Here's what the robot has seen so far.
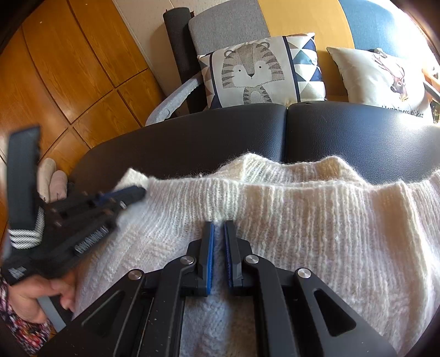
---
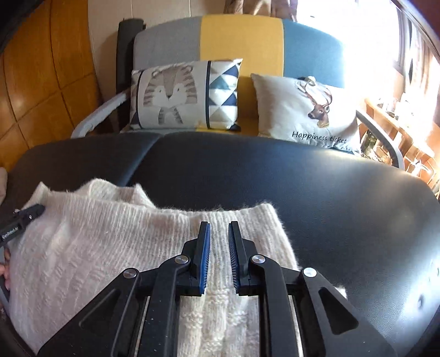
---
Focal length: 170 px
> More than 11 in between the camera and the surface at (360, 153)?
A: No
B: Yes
B
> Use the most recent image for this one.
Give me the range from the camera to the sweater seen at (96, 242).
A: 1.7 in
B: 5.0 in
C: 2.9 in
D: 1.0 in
B
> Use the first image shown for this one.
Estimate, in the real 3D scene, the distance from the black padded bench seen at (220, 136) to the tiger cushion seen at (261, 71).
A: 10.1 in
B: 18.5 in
B
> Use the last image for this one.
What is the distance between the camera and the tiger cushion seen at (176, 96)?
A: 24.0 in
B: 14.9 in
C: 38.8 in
A
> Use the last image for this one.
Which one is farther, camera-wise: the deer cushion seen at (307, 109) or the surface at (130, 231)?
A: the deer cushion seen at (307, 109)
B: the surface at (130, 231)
A
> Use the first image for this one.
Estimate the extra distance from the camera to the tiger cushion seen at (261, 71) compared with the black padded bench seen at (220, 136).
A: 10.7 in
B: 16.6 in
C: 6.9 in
A
